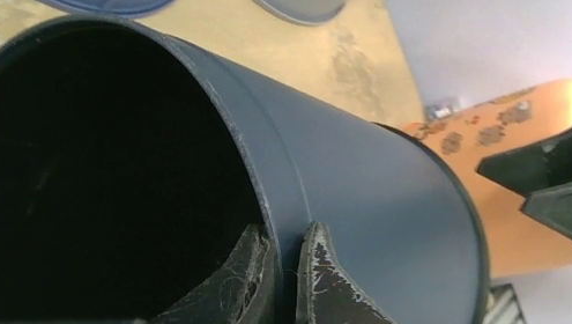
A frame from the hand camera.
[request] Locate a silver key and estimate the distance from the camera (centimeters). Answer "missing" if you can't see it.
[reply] missing
